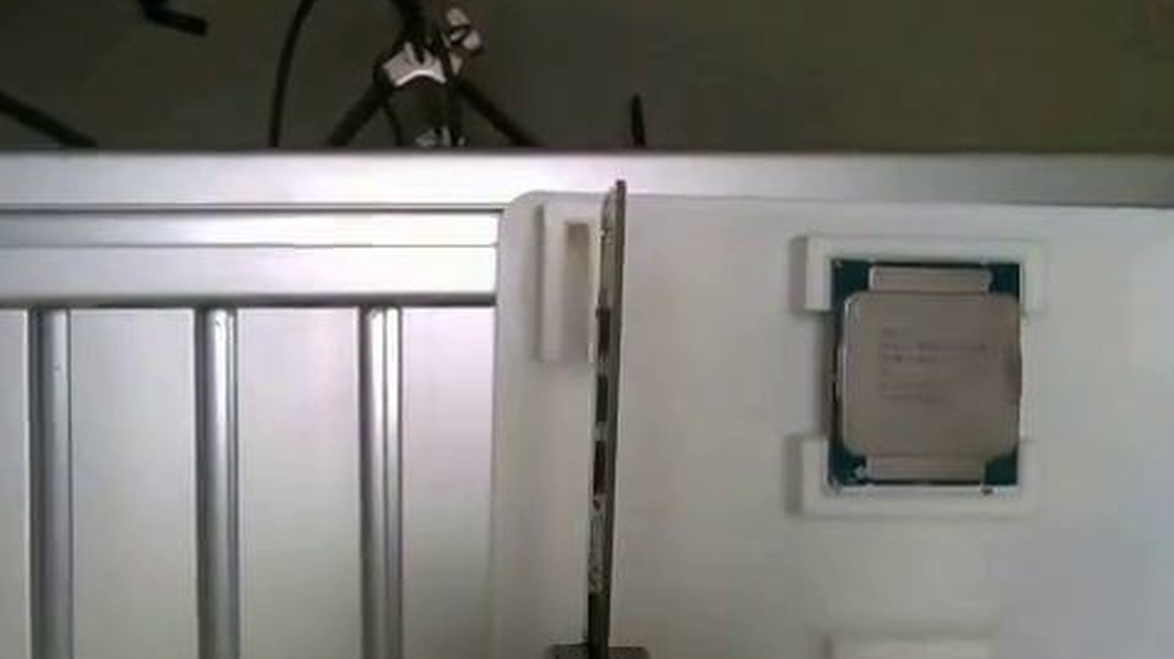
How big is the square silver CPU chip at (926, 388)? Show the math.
True span ≈ 5.0 cm
Edges: (925, 482), (928, 264)
Span in pixels = √((928 − 925)² + (482 − 264)²) = 218 px
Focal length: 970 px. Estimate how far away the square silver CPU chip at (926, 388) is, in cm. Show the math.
Depth = focal length × true span / span in pixels = 970 × 5.0 / 218 = 22.2 cm
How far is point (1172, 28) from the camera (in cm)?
114.2
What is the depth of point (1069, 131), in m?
1.125
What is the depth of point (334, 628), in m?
0.233
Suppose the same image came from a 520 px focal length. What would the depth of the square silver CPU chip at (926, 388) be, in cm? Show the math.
Depth = focal length × true span / span in pixels = 520 × 5.0 / 218 = 11.9 cm
